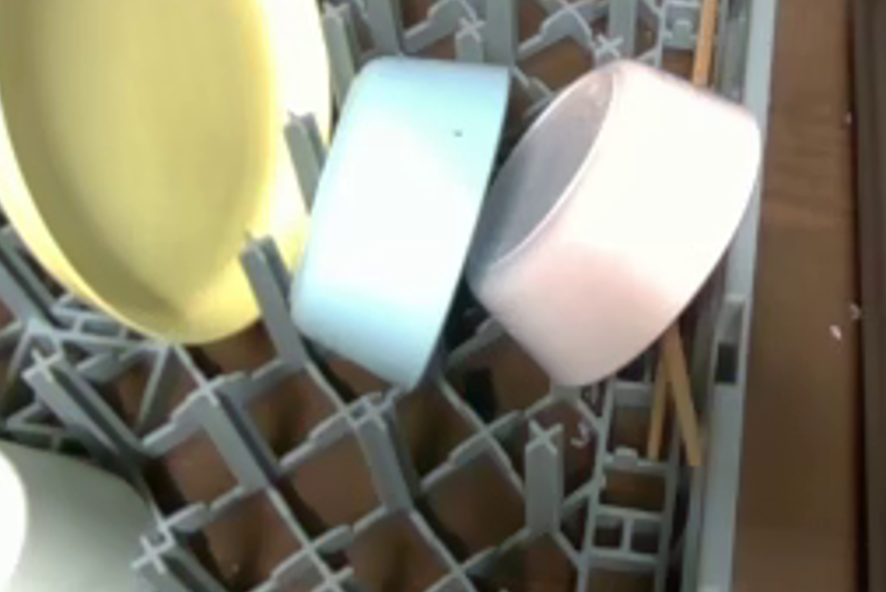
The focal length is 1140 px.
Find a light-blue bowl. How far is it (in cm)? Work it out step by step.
Pixel: (425, 106)
Edge pixels: (352, 357), (439, 61)
Span in the image = sqrt((439 - 352)^2 + (357 - 61)^2) = 309 px
Real span: about 9.9 cm
Depth = focal length * real span / span in the image = 1140 * 9.9 / 309 = 36.5 cm
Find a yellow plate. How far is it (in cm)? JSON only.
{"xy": [138, 15], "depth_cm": 39.1}
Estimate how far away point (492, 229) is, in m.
0.397
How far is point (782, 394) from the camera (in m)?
0.458
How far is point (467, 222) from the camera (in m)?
0.344
